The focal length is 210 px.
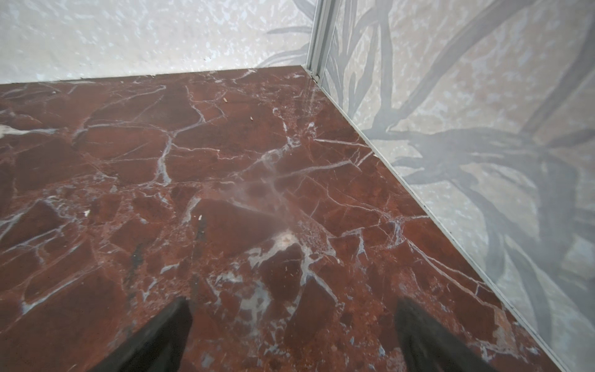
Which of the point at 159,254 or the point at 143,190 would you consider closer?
the point at 159,254

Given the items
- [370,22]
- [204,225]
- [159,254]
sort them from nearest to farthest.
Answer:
[159,254]
[204,225]
[370,22]

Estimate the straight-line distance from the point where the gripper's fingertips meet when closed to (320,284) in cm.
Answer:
10.3

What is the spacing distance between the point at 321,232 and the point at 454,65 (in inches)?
9.96

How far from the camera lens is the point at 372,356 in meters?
0.163

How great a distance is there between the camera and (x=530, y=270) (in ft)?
0.748

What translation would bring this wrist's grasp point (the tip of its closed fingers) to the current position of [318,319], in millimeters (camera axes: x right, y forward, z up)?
(21, 78, -52)

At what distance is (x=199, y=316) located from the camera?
16.4cm

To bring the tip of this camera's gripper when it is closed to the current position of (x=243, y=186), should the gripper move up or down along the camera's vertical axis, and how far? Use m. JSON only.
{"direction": "up", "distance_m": 0.052}

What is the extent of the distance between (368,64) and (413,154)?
0.558 ft

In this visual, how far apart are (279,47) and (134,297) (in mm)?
461

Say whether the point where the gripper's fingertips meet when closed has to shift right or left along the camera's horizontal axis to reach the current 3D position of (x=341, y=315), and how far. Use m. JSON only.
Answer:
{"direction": "right", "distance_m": 0.041}

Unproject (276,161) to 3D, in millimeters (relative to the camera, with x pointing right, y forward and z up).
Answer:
(-20, 273, 31)

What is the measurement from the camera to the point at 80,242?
0.184m

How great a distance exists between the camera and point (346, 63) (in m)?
0.418

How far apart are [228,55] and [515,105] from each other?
0.439 m

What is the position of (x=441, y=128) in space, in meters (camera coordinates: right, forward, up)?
(0.204, 0.285, 0.075)

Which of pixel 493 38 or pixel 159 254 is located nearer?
pixel 159 254

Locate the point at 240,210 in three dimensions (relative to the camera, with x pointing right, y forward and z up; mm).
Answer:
(-55, 224, -23)

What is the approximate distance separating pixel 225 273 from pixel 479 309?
237 mm

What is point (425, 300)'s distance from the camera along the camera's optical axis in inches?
7.60

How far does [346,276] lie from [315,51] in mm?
432

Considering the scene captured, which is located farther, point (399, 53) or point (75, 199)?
point (399, 53)

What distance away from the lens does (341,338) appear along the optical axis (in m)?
0.167

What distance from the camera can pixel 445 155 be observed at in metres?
0.286

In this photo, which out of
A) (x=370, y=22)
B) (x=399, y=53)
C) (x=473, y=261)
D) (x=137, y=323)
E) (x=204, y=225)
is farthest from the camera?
(x=370, y=22)

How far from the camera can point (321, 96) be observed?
1.260ft
